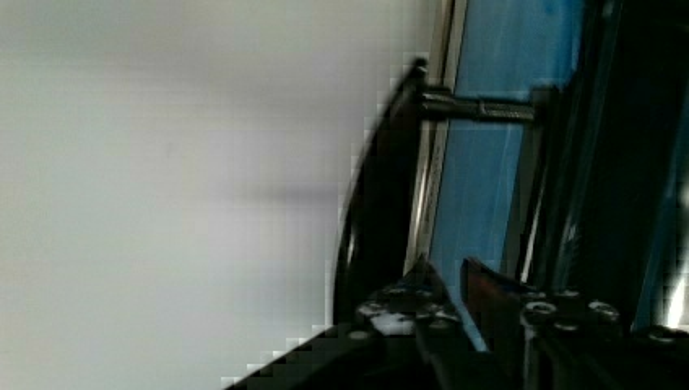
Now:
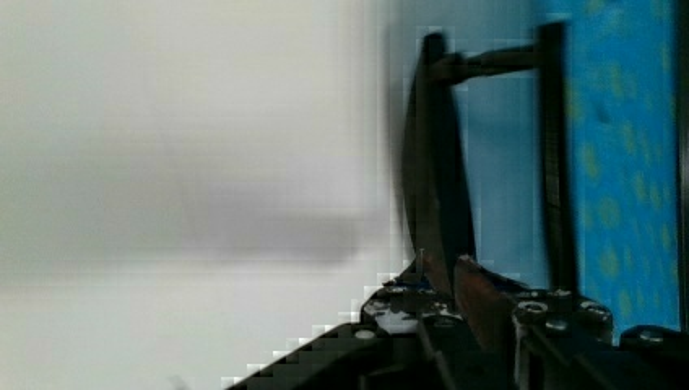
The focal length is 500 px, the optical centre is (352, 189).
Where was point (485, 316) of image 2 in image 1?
on the gripper
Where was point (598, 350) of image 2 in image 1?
on the gripper
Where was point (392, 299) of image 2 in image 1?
on the gripper
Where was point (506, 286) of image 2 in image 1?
on the gripper
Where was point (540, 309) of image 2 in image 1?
on the gripper
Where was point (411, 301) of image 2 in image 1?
on the gripper
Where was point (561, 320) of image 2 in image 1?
on the gripper
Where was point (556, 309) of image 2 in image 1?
on the gripper
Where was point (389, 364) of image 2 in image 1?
on the gripper
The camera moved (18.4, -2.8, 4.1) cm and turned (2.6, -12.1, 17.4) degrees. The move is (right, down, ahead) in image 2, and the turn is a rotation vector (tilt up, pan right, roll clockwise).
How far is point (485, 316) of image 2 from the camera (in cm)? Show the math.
Same point in image 1: it moves with the camera, so can't triangulate
Depth by eye ~ 14.4 cm
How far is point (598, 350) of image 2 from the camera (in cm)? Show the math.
Same point in image 1: it moves with the camera, so can't triangulate
Depth by eye ~ 10.1 cm
